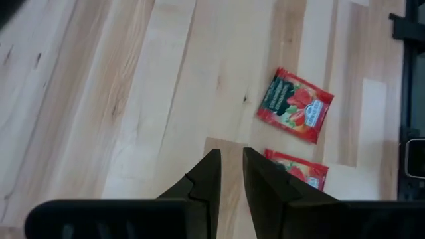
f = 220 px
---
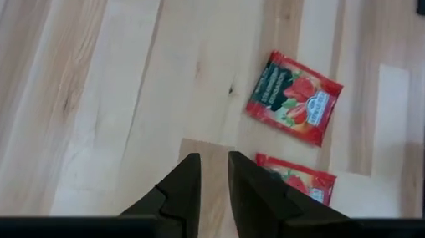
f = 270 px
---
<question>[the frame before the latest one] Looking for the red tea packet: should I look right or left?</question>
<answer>Right</answer>
